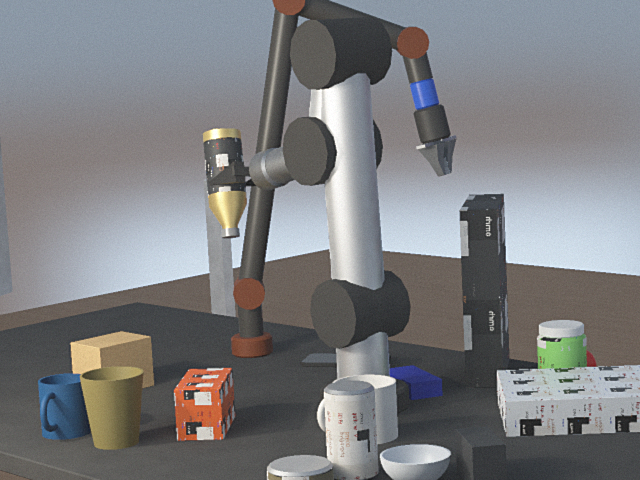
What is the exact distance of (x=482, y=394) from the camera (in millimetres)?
2467

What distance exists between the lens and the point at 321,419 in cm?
220.5

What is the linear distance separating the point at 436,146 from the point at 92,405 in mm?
846

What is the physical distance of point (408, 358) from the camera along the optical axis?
9.009 feet

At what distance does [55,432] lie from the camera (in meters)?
2.328

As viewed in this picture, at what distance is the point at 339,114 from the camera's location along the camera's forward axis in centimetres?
232.5

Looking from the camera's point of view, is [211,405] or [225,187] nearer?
[211,405]

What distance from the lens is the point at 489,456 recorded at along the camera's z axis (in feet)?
6.480

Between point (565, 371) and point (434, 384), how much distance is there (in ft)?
0.704

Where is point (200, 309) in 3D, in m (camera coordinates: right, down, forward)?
(-0.544, 0.316, 7.180)

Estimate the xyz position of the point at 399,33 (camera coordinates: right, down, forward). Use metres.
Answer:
(0.140, -0.363, 2.777)

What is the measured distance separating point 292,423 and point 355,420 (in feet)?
1.116

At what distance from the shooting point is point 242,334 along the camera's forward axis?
2.826 meters

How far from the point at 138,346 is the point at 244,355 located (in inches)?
10.30

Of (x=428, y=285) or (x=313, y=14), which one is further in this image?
(x=428, y=285)

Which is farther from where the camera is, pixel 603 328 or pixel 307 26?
pixel 603 328

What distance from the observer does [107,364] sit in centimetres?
256.8
